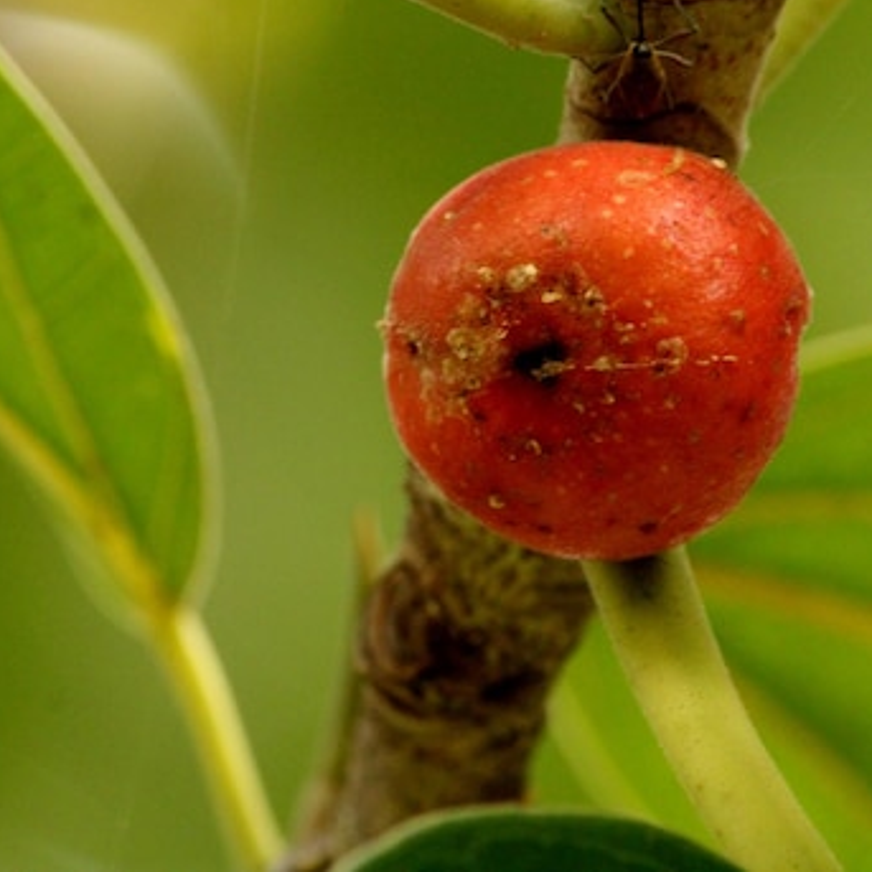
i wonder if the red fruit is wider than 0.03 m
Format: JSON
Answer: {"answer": false}
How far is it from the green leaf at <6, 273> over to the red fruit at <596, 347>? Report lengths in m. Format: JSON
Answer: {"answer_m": 0.059}
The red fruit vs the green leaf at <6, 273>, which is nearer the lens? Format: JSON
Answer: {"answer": "red fruit"}
